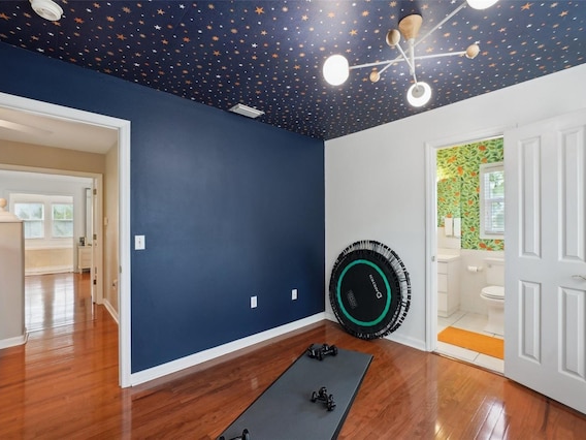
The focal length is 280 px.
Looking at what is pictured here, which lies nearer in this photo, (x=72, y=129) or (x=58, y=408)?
(x=58, y=408)

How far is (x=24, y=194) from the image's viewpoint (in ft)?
24.3

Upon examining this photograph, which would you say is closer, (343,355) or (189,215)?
(343,355)

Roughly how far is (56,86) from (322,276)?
3.24 meters

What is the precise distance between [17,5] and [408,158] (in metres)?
3.11

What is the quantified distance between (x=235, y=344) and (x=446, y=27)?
10.3 ft

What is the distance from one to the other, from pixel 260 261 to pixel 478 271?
9.94 feet

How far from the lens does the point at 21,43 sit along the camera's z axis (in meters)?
1.89

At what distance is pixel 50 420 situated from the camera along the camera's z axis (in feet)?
6.42

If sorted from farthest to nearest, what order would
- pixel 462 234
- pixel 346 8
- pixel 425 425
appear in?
1. pixel 462 234
2. pixel 425 425
3. pixel 346 8

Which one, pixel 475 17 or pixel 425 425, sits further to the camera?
pixel 425 425

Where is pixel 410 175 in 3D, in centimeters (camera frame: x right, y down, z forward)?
(128, -49, 301)

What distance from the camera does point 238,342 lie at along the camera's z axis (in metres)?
3.00

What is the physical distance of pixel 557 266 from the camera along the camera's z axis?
1990 millimetres

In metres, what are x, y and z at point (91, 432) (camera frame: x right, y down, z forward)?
(-1.26, 1.33, 1.84)

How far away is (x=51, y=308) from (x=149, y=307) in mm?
3323

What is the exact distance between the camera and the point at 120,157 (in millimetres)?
2344

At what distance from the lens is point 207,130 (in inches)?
110

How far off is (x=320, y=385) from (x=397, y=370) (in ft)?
4.26

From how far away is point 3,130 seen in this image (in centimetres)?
343

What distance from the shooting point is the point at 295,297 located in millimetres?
3543

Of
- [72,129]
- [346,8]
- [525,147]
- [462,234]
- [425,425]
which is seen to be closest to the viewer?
[346,8]

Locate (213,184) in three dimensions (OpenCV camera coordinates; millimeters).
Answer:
(-788, -354, 2850)
